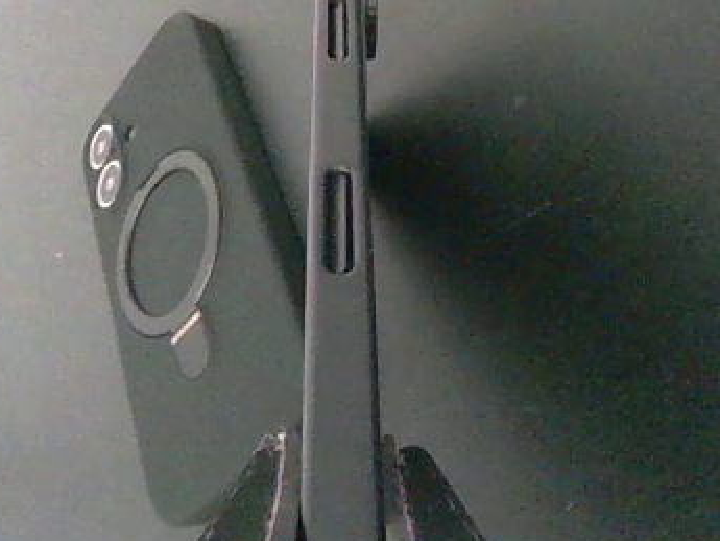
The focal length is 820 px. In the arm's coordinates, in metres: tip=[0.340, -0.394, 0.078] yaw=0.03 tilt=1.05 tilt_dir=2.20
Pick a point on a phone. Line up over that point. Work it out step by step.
Phone: at (337, 285)
Going straight down, the gripper lands at: (618, 495)
Error right in the picture ≈ 0.008 m, ignoring height (the point only appears left of the landing spot because of the viewpoint)
Error up in the picture ≈ 0.022 m
Picture right, in the arm's axes = (cos(yaw), sin(yaw)) = (cos(0.03), sin(0.03)) = (1.000, 0.030)
Picture up, in the arm's axes = (-sin(yaw), cos(yaw)) = (-0.030, 1.000)
Move = error right × picture right + error up × picture up = 0.008 × (1.000, 0.030) + 0.022 × (-0.030, 1.000) = (0.007, 0.022) m
Target = tip + move = (0.340, -0.394) + (0.007, 0.022) = (0.347, -0.372) m
Distance to move = √(0.007² + 0.022²) = 0.023 m
Lined up already (within 0.02 m)? 0.023 ≥ 0.02, so no
